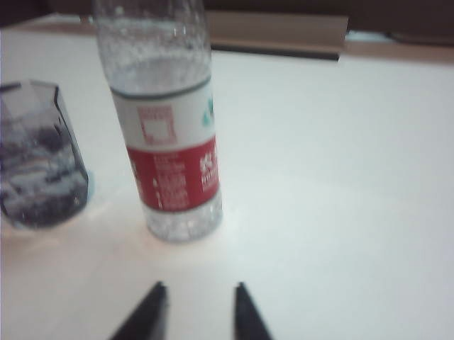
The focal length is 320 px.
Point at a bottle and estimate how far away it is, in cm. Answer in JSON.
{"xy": [153, 42], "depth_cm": 15.8}
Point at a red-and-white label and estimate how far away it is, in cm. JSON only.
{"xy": [167, 130], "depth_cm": 18.7}
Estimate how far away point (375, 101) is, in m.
0.432
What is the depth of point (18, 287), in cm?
22.1
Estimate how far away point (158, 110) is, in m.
0.178
